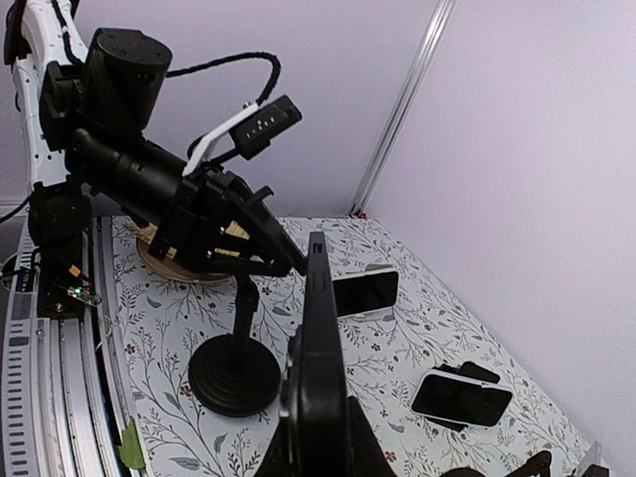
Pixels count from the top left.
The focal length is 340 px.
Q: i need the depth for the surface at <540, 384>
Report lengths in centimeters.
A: approx. 58.6 cm
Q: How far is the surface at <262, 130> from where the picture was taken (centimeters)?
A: approx. 23.0 cm
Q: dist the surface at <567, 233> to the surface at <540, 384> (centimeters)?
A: approx. 33.3 cm
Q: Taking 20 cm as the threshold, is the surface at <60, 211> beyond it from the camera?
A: yes
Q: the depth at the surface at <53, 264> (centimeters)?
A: approx. 38.0 cm
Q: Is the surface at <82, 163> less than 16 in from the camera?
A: yes
